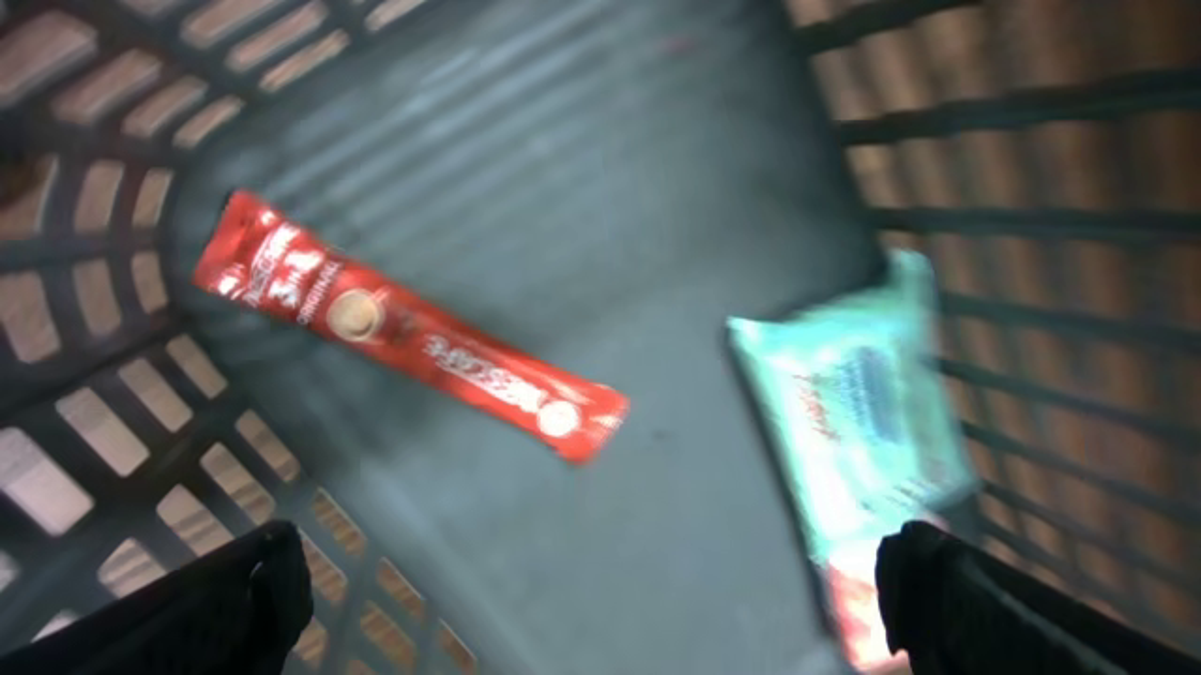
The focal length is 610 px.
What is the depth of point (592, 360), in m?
0.241
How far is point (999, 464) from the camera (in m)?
0.259
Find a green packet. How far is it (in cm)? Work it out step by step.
Position in the image: (839, 368)
Edge pixels: (774, 439), (939, 377)
Apparent size = sqrt((939 - 774)**2 + (439 - 377)**2) = 176 px
Actual size ~ 7.0 cm
Depth = focal length * actual size / apparent size = 610 * 7.0 / 176 = 24.3 cm
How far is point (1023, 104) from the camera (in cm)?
16.1
